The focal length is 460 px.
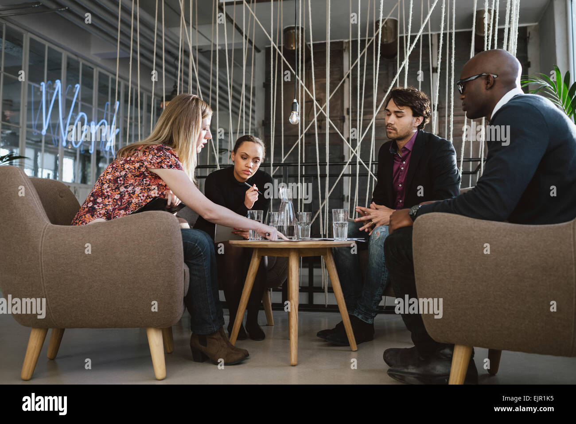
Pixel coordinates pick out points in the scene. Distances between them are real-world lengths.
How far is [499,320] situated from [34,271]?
54.8 inches

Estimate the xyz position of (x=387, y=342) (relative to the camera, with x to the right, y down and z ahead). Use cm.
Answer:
(47, 62, 220)

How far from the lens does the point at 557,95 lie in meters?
3.19

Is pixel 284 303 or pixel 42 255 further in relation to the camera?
pixel 284 303

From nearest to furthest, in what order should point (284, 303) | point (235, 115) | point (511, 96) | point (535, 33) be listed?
point (511, 96)
point (284, 303)
point (535, 33)
point (235, 115)

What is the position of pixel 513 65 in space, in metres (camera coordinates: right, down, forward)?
(0.71, -0.46, 1.47)

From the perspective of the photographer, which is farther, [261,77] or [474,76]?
[261,77]

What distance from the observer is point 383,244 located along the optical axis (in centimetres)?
193

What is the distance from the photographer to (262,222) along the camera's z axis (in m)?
2.10

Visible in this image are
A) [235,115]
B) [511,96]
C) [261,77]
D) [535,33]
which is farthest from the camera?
[235,115]

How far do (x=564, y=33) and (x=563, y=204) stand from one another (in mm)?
4462

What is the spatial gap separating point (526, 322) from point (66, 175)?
244 inches

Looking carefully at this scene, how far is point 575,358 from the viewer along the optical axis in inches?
76.2

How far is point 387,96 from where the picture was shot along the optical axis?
2426 mm

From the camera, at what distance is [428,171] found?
2150 mm

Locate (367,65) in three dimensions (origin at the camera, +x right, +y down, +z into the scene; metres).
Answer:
(1.05, -1.92, 6.08)

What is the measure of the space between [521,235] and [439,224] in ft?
0.64

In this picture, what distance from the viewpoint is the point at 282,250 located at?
6.08 feet

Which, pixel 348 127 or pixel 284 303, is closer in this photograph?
pixel 284 303

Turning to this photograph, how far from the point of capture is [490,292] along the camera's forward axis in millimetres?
1182

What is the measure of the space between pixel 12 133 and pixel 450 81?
535cm

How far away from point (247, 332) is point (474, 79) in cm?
161

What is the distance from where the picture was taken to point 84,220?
5.42 ft
